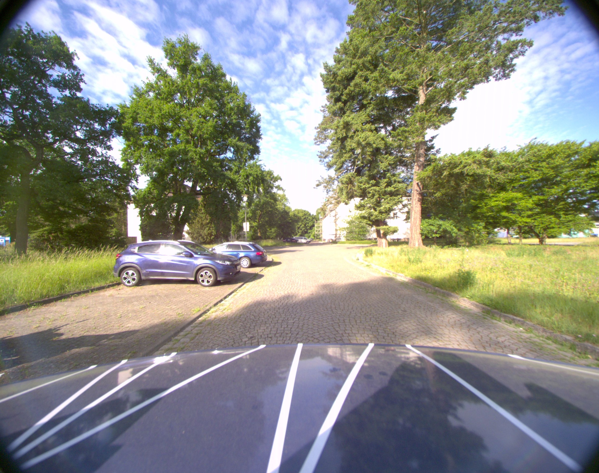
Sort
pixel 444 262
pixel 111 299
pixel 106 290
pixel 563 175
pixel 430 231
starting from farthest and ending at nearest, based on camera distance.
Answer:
1. pixel 563 175
2. pixel 430 231
3. pixel 444 262
4. pixel 106 290
5. pixel 111 299

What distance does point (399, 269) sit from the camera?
9.68 metres

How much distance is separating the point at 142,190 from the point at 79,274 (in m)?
26.3

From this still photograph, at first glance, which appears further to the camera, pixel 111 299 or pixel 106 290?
pixel 106 290

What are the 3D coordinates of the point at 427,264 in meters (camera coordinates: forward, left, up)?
(9.89, -5.97, -1.20)

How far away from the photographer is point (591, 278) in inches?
232

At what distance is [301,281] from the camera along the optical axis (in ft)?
26.7

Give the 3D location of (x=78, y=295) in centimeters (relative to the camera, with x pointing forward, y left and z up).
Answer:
(627, 663, -168)

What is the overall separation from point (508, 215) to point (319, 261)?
22070 mm

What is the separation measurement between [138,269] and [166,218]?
1920cm

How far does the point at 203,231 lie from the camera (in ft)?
150

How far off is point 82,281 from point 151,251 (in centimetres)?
212

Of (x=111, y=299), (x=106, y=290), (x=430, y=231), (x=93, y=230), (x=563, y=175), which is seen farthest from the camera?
(x=93, y=230)

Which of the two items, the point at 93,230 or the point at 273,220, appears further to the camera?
the point at 273,220

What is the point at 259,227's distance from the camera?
60683 millimetres

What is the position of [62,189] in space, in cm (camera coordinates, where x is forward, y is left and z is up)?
(1427, 1612, 332)

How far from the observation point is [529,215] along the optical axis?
23.0 m

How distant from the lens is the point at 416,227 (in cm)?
1833

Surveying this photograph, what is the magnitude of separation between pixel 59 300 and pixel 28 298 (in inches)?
21.8

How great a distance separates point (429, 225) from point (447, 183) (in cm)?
397

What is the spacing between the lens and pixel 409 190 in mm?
21716

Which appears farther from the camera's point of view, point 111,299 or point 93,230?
point 93,230

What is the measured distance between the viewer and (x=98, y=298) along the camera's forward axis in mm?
6320
